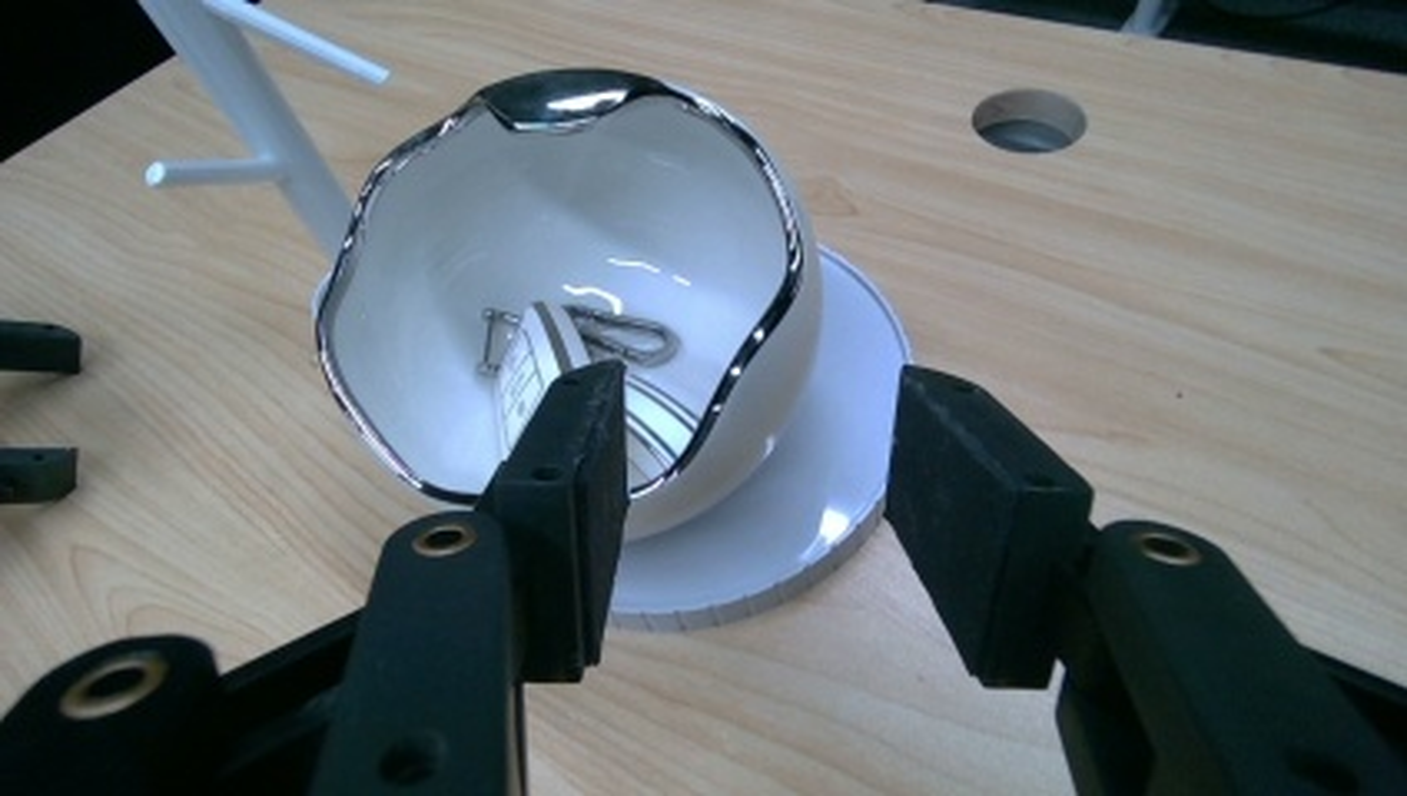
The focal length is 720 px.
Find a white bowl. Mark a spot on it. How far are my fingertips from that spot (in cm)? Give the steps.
Where the fingertips would meet: at (759, 439), depth ~ 11.2 cm
White bowl: at (589, 194), depth ~ 24.0 cm
Forward = object depth - fingertip depth = 24.0 - 11.2 = 12.8 cm
Right of the fingertips ~ -4.6 cm
Down from the fingertips ~ -7.4 cm
Total distance = sqrt(forward**2 + right**2 + down**2) = sqrt(12.8**2 + (-4.6)**2 + (-7.4)**2) = 15.5 cm
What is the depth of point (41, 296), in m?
0.365
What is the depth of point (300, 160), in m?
0.251
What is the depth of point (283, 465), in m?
0.279
